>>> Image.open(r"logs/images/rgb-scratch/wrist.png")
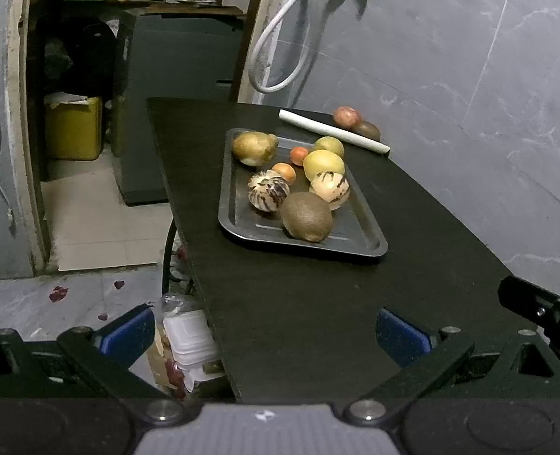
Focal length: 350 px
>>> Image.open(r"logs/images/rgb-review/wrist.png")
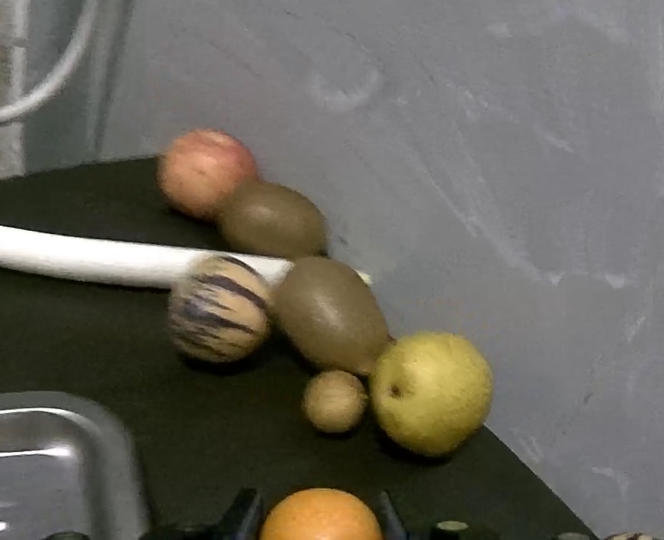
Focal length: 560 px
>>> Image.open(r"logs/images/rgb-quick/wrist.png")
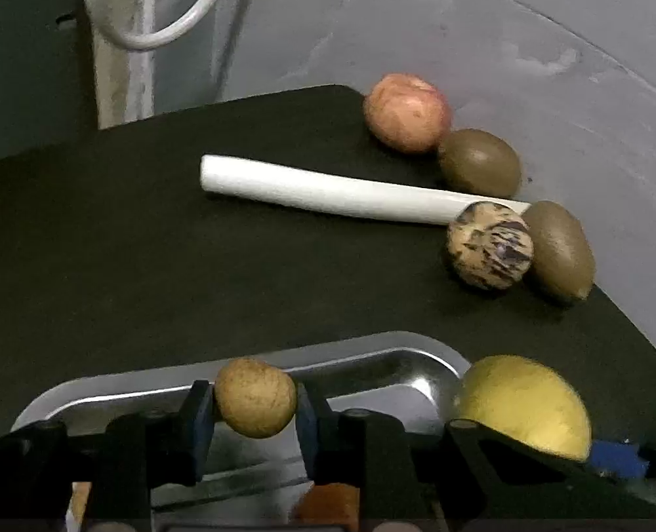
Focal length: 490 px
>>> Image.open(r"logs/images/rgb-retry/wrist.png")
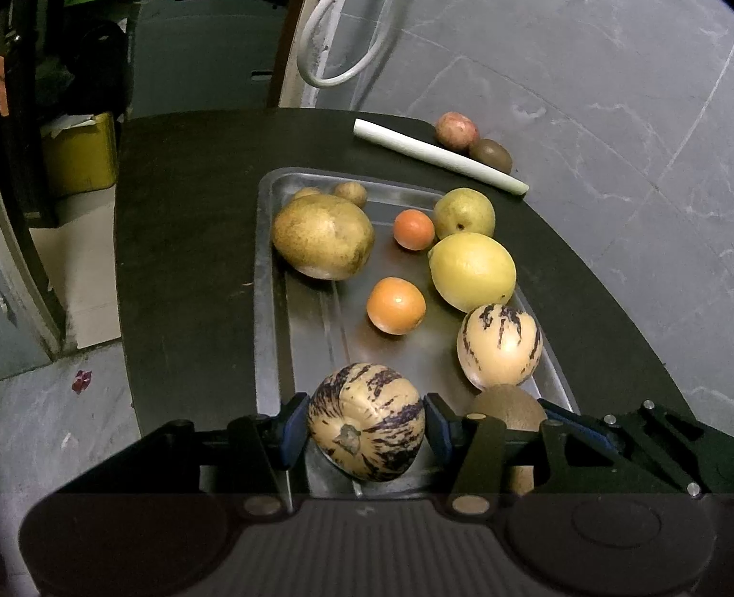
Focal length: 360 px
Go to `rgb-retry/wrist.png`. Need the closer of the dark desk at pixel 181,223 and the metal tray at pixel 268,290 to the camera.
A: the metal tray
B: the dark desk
A
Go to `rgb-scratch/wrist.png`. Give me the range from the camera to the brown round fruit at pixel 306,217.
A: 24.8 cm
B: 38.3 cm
B
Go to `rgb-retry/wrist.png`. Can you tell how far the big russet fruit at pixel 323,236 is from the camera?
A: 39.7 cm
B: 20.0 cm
B
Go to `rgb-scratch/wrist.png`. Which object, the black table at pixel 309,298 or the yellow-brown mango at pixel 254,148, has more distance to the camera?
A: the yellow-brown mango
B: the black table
A
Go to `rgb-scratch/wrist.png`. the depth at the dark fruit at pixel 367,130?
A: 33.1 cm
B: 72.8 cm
B
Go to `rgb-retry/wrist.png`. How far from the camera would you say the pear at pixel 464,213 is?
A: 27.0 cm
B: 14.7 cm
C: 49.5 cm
A
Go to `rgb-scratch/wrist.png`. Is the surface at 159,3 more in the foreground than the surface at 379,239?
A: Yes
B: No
B
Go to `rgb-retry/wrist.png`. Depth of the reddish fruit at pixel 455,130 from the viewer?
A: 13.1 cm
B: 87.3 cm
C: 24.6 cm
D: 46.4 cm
D
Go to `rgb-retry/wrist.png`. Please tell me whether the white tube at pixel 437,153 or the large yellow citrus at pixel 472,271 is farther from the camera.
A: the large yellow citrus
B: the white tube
B
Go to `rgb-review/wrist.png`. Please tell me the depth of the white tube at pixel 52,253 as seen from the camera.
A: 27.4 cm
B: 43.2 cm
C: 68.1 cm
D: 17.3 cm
A
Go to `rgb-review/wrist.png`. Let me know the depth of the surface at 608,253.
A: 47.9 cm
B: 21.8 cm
B
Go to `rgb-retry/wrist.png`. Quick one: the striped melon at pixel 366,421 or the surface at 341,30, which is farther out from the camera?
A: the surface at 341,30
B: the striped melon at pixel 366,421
A
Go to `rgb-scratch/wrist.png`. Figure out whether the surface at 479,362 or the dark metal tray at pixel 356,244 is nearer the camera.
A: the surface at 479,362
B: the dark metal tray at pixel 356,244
A
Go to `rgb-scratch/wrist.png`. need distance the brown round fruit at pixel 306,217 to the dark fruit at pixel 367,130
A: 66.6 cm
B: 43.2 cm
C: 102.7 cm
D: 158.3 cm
B
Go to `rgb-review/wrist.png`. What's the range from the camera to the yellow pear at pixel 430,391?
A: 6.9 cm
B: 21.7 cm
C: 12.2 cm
B
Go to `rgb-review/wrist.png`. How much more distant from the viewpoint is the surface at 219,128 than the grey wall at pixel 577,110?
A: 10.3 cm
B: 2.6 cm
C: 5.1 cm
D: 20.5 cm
D
